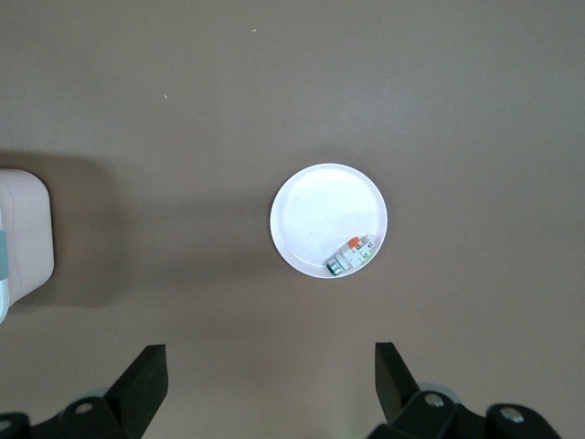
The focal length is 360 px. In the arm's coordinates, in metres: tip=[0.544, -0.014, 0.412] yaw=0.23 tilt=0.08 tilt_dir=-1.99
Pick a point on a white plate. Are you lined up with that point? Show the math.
White plate: pixel (327, 205)
Going straight down, the gripper lands at: (297, 212)
Gap right in the picture ≈ 0.049 m
Gap up in the picture ≈ 0.011 m
Picture right, in the arm's axes = (cos(yaw), sin(yaw)) = (cos(0.23), sin(0.23)) = (0.974, 0.228)
Picture up, in the arm's axes = (-sin(yaw), cos(yaw)) = (-0.228, 0.974)
Move = gap right × picture right + gap up × picture up = 0.049 × (0.974, 0.228) + 0.011 × (-0.228, 0.974) = (0.045, 0.022) m
Goal = tip + move = (0.544, -0.014) + (0.045, 0.022) = (0.589, 0.008) m
Distance to move = √(0.045² + 0.022²) = 0.050 m
Lined up (within 0.02 m)? 0.050 ≥ 0.02, so no
